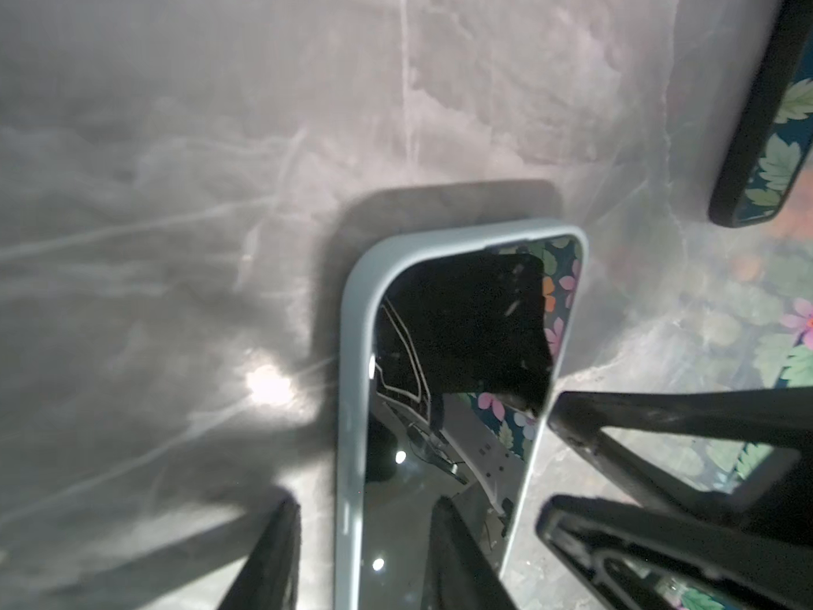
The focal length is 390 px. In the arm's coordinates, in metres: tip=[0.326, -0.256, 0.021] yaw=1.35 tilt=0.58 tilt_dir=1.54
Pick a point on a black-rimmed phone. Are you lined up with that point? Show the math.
Black-rimmed phone: at (772, 98)
Going straight down, the gripper lands at: (356, 511)
Gap right in the image ≈ 0.192 m
Gap up in the image ≈ 0.096 m
Image right, in the arm's axes = (cos(yaw), sin(yaw)) = (cos(1.35), sin(1.35)) = (0.219, 0.976)
Image up, in the arm's axes = (-sin(yaw), cos(yaw)) = (-0.976, 0.219)
Move = gap right × image right + gap up × image up = 0.192 × (0.219, 0.976) + 0.096 × (-0.976, 0.219) = (-0.052, 0.208) m
New position = tip + move = (0.326, -0.256) + (-0.052, 0.208) = (0.274, -0.048) m
Length of the move = √((-0.052)² + 0.208²) = 0.214 m
Lined up (within 0.02 m)? 0.214 ≥ 0.02, so no
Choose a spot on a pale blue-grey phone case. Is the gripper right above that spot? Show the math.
Pale blue-grey phone case: at (350, 369)
Going straight down, the gripper lands at: (356, 511)
Gap right in the image ≈ -0.001 m
Gap up in the image ≈ 0.039 m
Image right, in the arm's axes = (cos(yaw), sin(yaw)) = (cos(1.35), sin(1.35)) = (0.219, 0.976)
Image up, in the arm's axes = (-sin(yaw), cos(yaw)) = (-0.976, 0.219)
Move = gap right × image right + gap up × image up = -0.001 × (0.219, 0.976) + 0.039 × (-0.976, 0.219) = (-0.038, 0.008) m
New position = tip + move = (0.326, -0.256) + (-0.038, 0.008) = (0.288, -0.248) m
Length of the move = √((-0.038)² + 0.008²) = 0.039 m
Lined up (within 0.02 m)? 0.039 ≥ 0.02, so no
